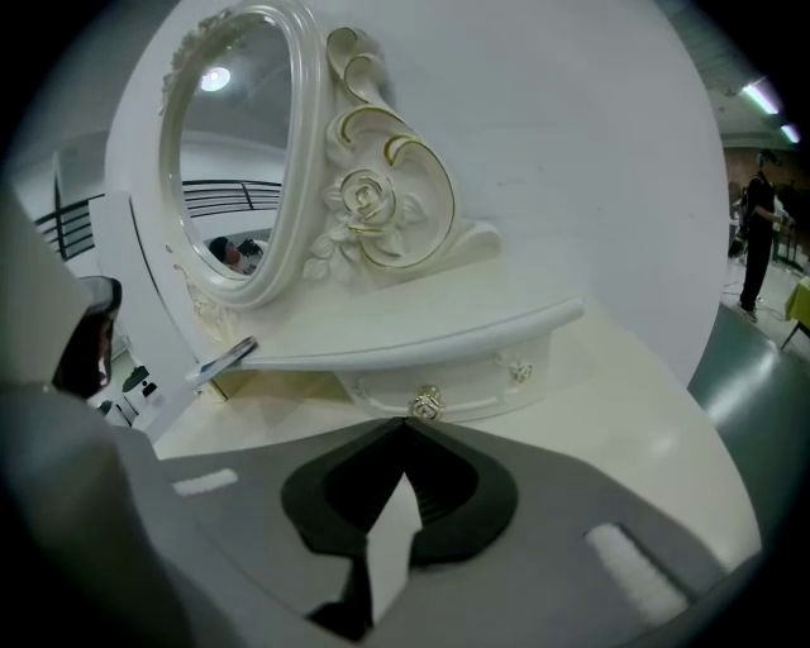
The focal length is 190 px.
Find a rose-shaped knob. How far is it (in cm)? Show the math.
Pixel: (428, 405)
Endpoints: (410, 402), (442, 402)
Span in pixels = 442 − 410 = 32 px
True span ≈ 2.4 cm
Depth = focal length × true span / span in pixels = 190 × 2.4 / 32 = 14.2 cm
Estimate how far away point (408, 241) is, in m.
0.192
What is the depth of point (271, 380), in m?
0.321
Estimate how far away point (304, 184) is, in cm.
17.1
